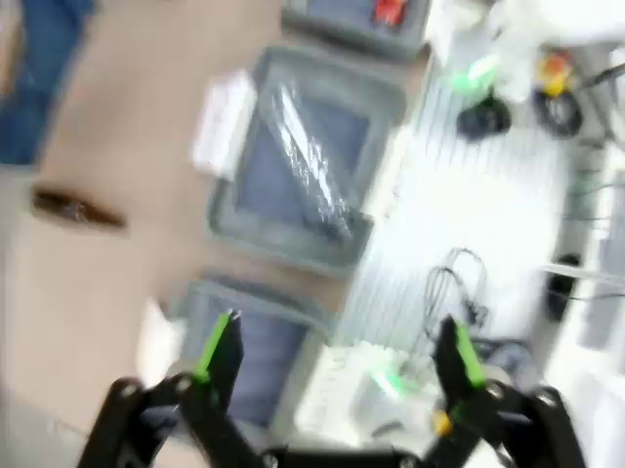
How far does the point at [270, 343] lie from the point of view of this shot? No need to be exact. Reply in plain English. Somewhere near 0.55 m.
depth from camera for the point at [60, 67]
No need to be exact. Reply in plain English. Its depth is about 0.47 m.
What's the depth to the point at [388, 23]? No need to be exact. Reply in plain English. The camera is 0.51 m from the point at [388, 23].
Depth estimate for the point at [585, 423], please. No need to be exact. Reply in plain English. It's 0.53 m away.
How far is the point at [289, 391] from where the picture was taken? No need to be exact. Reply in plain English. Roughly 0.54 m.
How far is the point at [289, 391] from the point at [60, 67]? No need to be exact. Reply in plain English. Straight line: 0.71 m.
